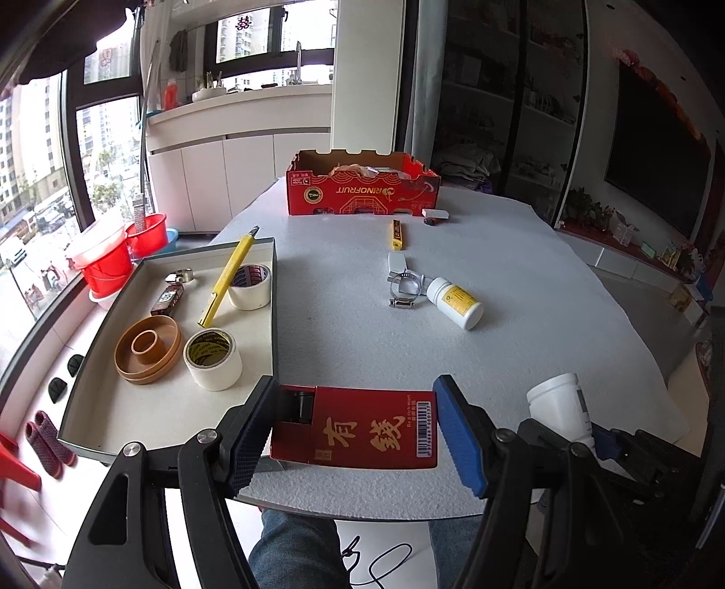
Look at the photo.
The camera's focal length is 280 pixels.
Along the viewing direction, how far away is the point at <508, 152>?
[A] 1.190 m [B] 0.807 m

[A] 1.190 m

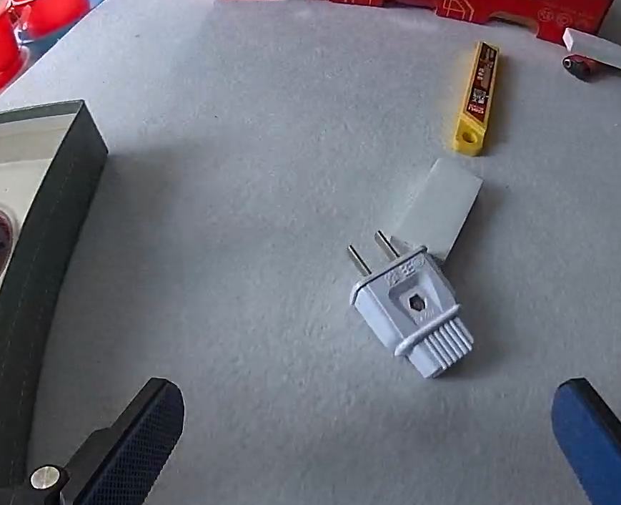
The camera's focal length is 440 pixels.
Along the viewing direction, how far away is the point at <508, 45>?
[A] 0.374 m [B] 0.258 m [C] 0.543 m [D] 0.178 m

[B] 0.258 m

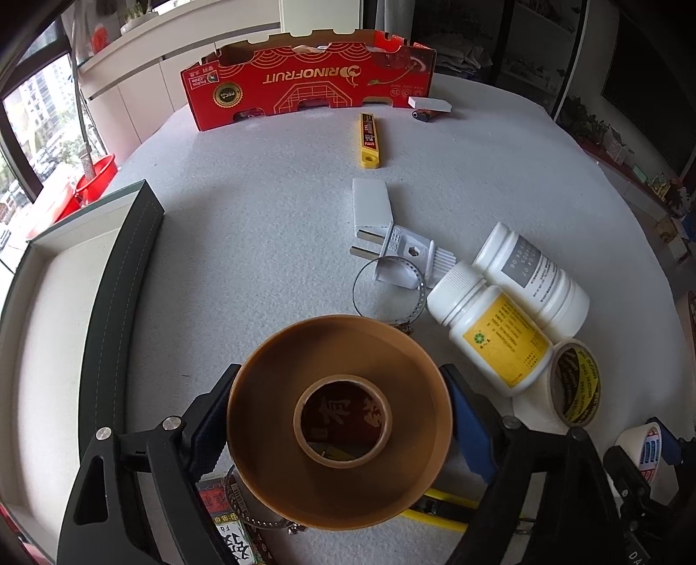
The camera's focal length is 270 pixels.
Along the viewing direction, how far away is the point at <271, 151>?
[A] 0.805 m [B] 0.212 m [C] 0.516 m [D] 0.331 m

[B] 0.212 m

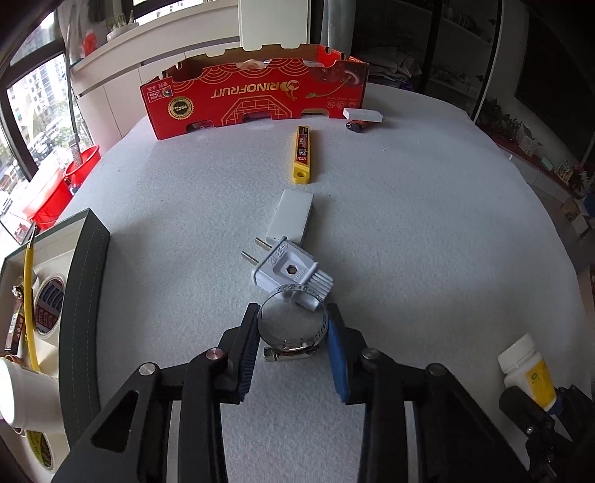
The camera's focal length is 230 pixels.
Along the viewing direction, how far away is the point at <419, 366>?
[A] 0.109 m [B] 0.050 m [C] 0.023 m

[A] 0.109 m

